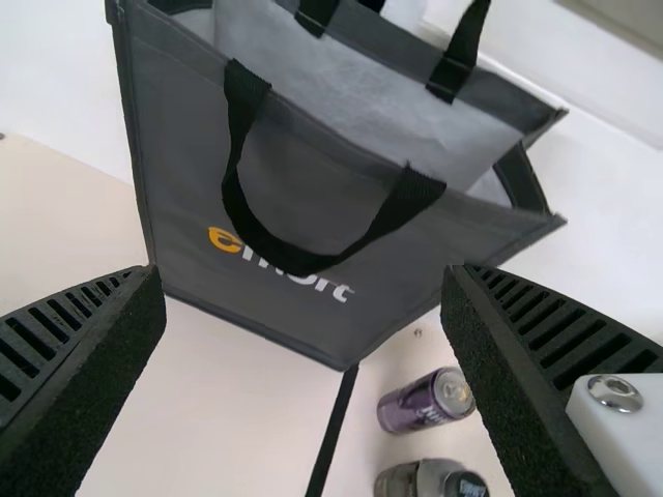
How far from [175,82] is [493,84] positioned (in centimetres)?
23.7

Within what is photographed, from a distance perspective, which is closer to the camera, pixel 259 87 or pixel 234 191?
pixel 259 87

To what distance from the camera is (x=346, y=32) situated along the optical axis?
0.32 m

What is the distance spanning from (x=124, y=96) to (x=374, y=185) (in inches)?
7.21

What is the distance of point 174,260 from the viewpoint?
0.46 metres

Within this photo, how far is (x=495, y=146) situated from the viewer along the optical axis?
350 millimetres

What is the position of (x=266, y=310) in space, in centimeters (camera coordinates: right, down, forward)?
(-8.0, 7.5, 49.5)

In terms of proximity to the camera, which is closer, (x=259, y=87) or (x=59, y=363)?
(x=59, y=363)

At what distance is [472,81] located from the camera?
1.058 feet

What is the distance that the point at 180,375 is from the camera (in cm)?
50.4

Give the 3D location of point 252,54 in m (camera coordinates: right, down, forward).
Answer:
(-0.072, -0.174, 0.363)

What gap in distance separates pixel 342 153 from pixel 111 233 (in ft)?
1.49

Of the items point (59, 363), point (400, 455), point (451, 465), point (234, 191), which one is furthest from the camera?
point (400, 455)

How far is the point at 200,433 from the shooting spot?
479 millimetres

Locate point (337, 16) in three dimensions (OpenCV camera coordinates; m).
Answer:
(0.004, -0.179, 0.312)

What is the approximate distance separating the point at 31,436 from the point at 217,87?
8.98 inches

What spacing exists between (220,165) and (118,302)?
0.745 ft

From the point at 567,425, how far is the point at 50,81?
2.038ft

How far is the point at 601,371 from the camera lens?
0.231 ft

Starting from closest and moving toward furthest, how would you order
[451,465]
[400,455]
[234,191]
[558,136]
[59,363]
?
[59,363] < [234,191] < [558,136] < [451,465] < [400,455]

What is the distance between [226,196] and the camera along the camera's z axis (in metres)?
0.29

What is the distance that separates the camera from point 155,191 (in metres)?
0.36

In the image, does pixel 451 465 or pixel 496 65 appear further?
pixel 451 465
